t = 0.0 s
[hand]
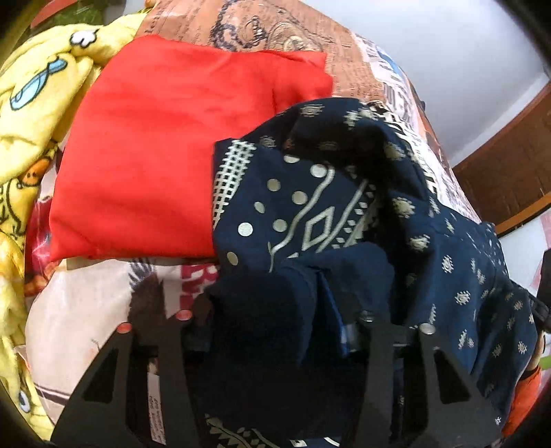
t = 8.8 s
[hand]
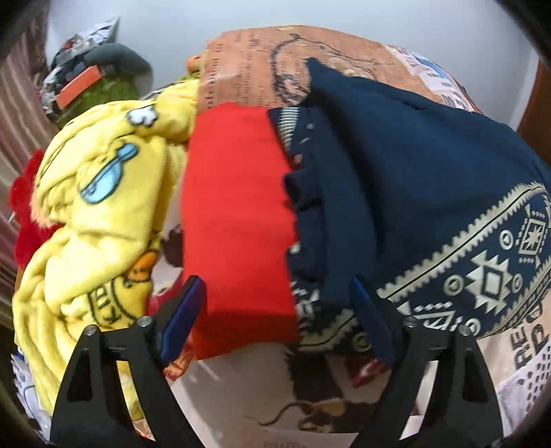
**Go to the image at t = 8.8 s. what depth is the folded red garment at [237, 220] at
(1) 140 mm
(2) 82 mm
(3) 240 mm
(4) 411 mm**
1

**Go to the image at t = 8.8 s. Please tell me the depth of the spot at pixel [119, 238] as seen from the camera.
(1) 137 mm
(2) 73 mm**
1

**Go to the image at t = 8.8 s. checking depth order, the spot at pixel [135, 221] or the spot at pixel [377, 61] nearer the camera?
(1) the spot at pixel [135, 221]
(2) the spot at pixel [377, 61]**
1

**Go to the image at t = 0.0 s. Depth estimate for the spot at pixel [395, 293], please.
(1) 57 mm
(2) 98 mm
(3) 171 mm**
2

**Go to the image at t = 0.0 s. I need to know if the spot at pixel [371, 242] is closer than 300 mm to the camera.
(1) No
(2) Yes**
2

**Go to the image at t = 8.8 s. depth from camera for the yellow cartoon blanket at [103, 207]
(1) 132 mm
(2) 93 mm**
1

